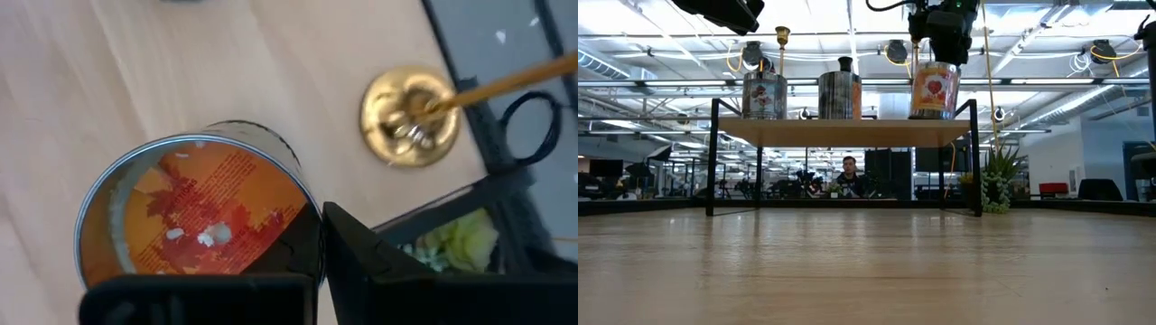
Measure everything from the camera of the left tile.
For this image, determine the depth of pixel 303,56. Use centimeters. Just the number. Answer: 18.6
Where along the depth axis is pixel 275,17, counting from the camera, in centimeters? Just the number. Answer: 18.4
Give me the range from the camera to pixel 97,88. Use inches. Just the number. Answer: 12.3
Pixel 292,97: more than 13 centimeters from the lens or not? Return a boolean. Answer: True
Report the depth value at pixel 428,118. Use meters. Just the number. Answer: 0.180
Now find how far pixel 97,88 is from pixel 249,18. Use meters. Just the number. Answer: 0.225
